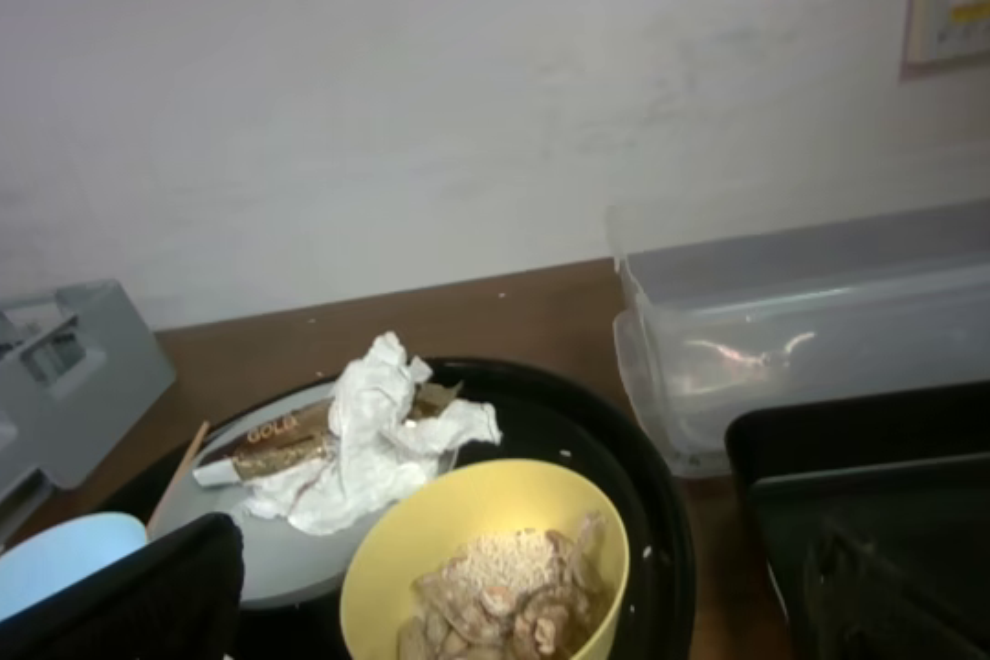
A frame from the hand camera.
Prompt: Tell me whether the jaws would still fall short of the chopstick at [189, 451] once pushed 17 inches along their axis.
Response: No.

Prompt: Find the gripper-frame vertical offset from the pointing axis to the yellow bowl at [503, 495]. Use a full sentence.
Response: The gripper's vertical error to the yellow bowl at [503, 495], expressed in its own frame, is 5.0 inches down.

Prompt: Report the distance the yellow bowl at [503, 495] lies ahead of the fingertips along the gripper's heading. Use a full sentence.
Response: For the fingertips to be even with the yellow bowl at [503, 495], the arm must advance 6.4 inches.

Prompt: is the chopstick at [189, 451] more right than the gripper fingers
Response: No.

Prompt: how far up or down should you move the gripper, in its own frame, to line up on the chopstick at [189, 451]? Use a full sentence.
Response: The up/down offset of the chopstick at [189, 451] from the tool axis, in gripper coordinates, is 6.8 inches down.

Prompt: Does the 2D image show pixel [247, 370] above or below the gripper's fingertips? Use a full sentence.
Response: Pixel [247, 370] appears above the gripper's fingertips in the 2D image.

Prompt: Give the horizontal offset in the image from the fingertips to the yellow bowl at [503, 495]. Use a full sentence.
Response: Centering the tool tip on the yellow bowl at [503, 495] calls for a sideways translation of 0.4 inches left.

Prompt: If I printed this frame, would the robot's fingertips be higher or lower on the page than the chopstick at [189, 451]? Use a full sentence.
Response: In the frame, the robot's fingertips appear lower than the chopstick at [189, 451].

